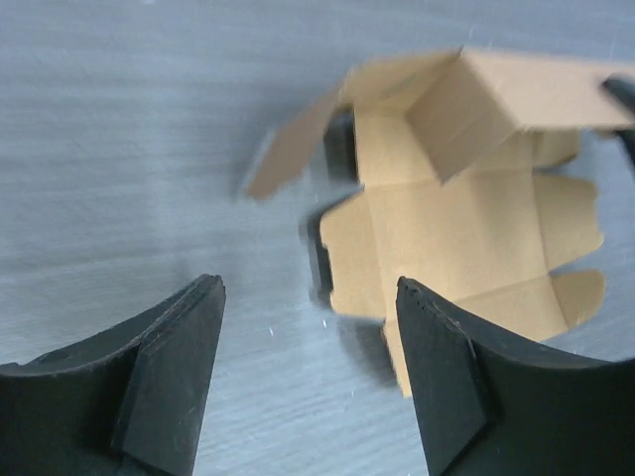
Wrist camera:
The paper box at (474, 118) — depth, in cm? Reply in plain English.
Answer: From the viewpoint of this photo, the paper box is 17.1 cm away.
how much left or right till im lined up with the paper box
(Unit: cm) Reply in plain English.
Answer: Relative to the jaws, the side-to-side position of the paper box is 7.3 cm to the right.
